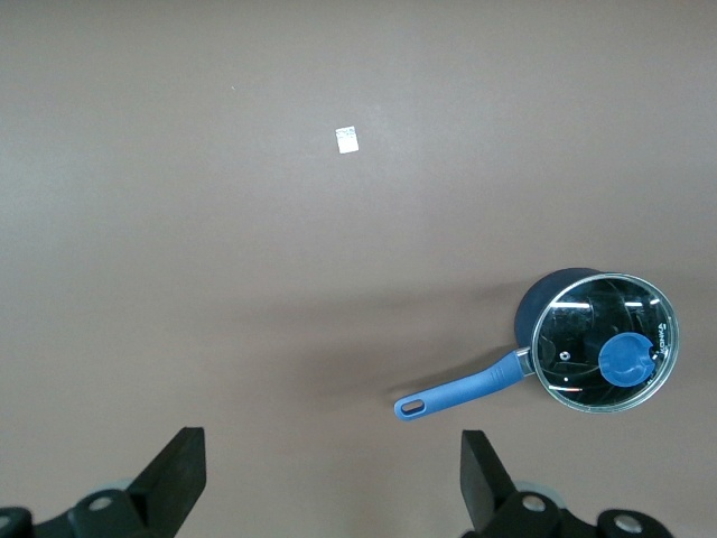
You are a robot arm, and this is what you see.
Would a 0.24 m advance of the TCP along its approach vector fall short of the pot handle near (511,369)? True or false?
Answer:
true
The lid, left of the hand or right of it?
Answer:
Right, that's it.
How far forward along the tool axis does the lid sit relative to the gripper's fingertips?
Answer:
0.323 m forward.
Horizontal alignment with the pot handle requires moving which way, left or right?
Answer:
Going by the photo, right.
